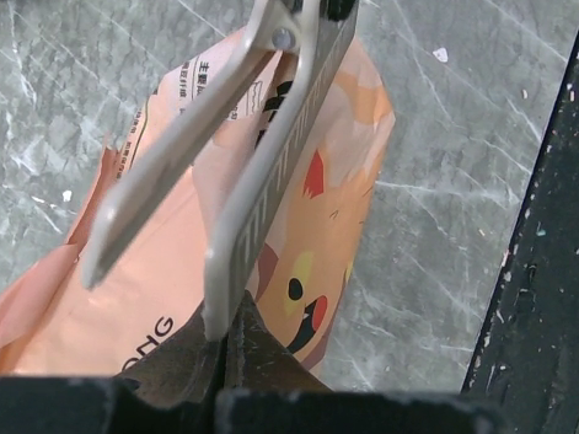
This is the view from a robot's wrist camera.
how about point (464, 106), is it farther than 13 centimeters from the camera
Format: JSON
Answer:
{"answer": true}
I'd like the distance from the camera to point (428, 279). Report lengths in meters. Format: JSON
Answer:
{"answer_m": 0.279}
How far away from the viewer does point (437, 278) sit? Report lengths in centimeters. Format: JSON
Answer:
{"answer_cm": 28.0}
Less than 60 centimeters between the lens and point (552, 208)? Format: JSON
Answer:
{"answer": true}
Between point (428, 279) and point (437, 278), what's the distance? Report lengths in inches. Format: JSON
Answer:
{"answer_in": 0.2}
